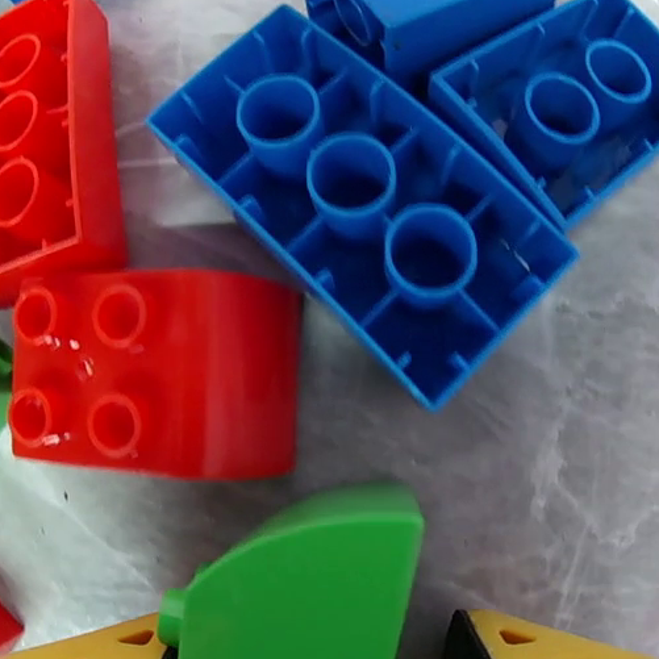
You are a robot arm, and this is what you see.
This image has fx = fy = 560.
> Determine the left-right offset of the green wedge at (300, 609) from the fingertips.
left: 0.5 centimeters
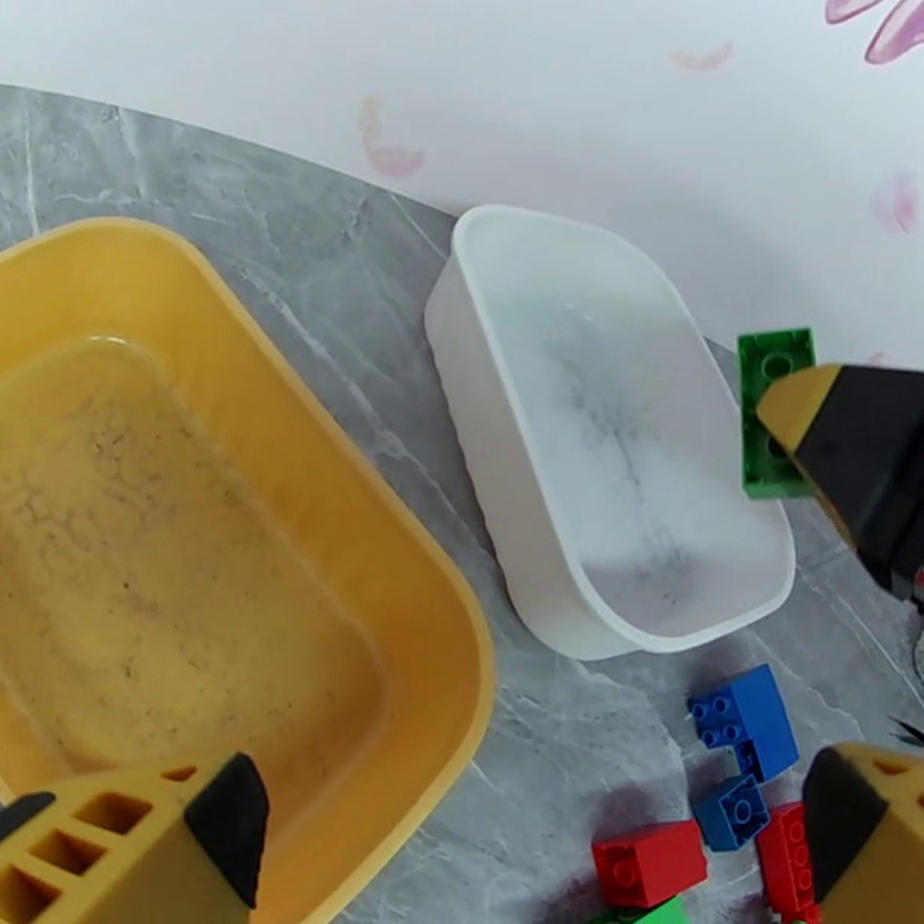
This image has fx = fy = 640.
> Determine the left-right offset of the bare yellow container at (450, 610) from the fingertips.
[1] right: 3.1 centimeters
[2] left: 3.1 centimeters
[2]
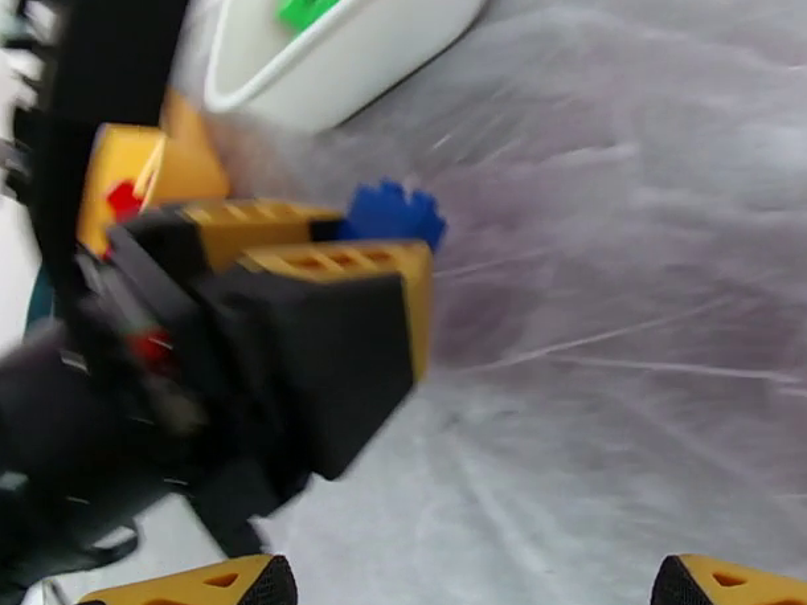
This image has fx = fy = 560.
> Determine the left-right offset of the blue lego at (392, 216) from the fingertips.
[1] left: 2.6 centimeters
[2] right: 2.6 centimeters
[1]
